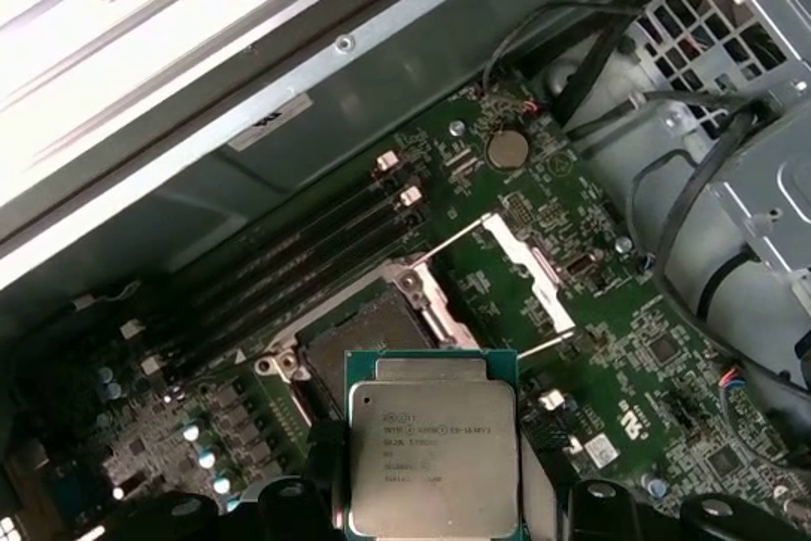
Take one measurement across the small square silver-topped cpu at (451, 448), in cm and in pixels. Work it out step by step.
Actual size ≈ 4.0 cm
Edge pixels: (351, 448), (518, 448)
Size in pixels = 518 − 351 = 167 px
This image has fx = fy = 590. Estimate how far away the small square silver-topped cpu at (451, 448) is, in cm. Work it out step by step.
Depth = focal length × actual size / size in pixels = 590 × 4.0 / 167 = 14.1 cm
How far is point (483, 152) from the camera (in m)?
0.301
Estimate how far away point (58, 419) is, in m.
0.292
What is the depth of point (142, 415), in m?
0.292
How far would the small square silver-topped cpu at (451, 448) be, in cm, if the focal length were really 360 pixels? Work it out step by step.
Depth = focal length × actual size / size in pixels = 360 × 4.0 / 167 = 8.6 cm
